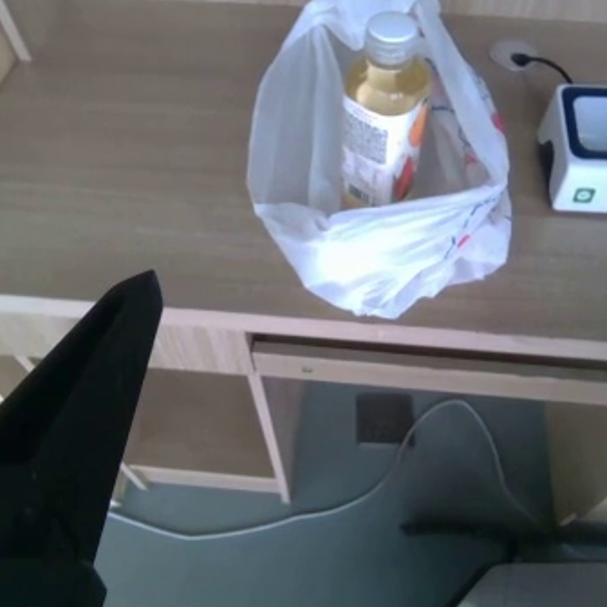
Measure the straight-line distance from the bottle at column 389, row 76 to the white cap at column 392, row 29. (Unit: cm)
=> 3.1 cm
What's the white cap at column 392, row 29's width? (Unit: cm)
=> 3.5 cm
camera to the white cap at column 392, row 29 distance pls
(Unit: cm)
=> 42.0 cm
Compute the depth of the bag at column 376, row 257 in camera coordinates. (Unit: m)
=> 0.437 m
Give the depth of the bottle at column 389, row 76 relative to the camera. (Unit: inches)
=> 17.2 in
